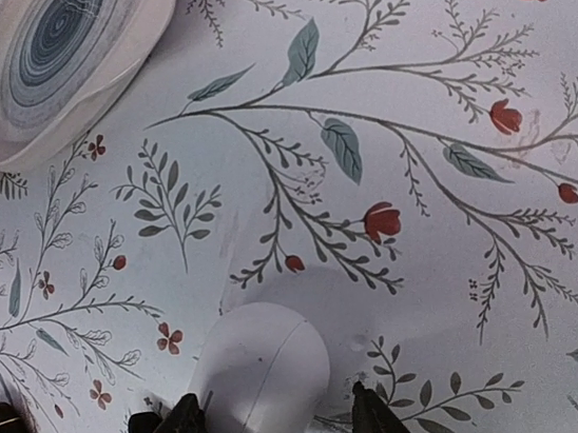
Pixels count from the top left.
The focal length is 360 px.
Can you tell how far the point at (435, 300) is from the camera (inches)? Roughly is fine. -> Maybe 4 inches.
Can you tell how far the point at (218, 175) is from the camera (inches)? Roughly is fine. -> Maybe 5 inches.
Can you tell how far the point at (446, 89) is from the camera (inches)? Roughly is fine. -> Maybe 4 inches.
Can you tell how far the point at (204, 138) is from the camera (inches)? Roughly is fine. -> Maybe 5 inches.
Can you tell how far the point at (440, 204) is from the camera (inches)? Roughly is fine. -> Maybe 4 inches.
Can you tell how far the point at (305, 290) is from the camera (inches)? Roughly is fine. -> Maybe 4 inches.
